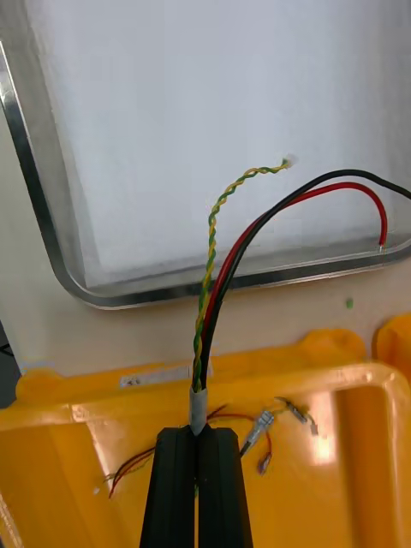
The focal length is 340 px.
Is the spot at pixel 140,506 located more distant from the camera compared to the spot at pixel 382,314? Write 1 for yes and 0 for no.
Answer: 1
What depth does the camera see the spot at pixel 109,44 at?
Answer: 0.22 m.
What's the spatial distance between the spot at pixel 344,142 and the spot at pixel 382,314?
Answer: 0.13 m.
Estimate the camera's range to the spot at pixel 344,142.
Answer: 0.22 m.
